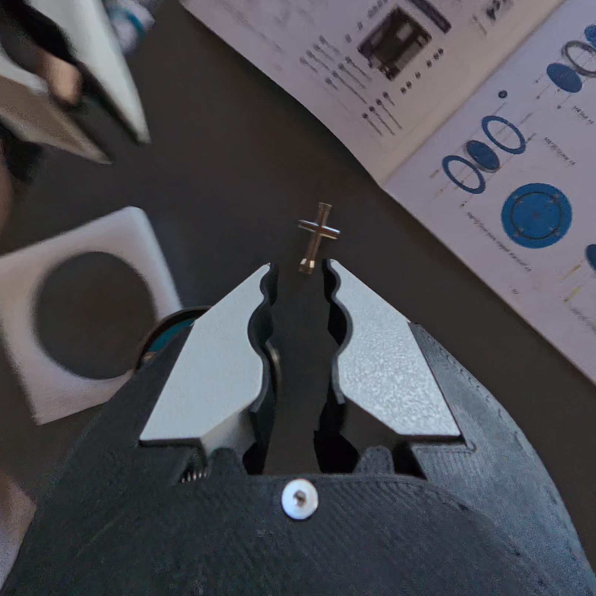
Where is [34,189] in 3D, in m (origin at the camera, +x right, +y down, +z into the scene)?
(-0.204, -0.085, 0.233)

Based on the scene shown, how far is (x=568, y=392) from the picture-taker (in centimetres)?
17.6

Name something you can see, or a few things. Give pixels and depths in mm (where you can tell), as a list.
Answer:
- instruction sheets [449, 129]: 186 mm
- table [218, 152]: 211 mm
- white foam square [7, 283]: 208 mm
- teal disc [170, 329]

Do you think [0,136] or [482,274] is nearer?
[482,274]

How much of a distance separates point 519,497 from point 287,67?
23.8 cm

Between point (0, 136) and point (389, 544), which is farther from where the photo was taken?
point (0, 136)

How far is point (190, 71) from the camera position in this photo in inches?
8.49

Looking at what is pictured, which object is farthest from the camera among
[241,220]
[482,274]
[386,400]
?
[241,220]

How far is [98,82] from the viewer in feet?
0.347

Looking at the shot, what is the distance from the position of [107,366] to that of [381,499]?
9.07 inches

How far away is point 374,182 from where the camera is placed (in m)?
0.194

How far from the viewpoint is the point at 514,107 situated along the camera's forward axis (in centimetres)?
17.9

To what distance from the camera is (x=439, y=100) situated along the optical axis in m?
0.183

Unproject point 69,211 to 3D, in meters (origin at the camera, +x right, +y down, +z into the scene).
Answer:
(-0.174, -0.066, 0.228)

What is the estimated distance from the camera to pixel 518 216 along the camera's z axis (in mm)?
180

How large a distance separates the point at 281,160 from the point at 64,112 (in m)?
0.126

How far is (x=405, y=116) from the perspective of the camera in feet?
0.603

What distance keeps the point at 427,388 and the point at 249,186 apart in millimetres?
180
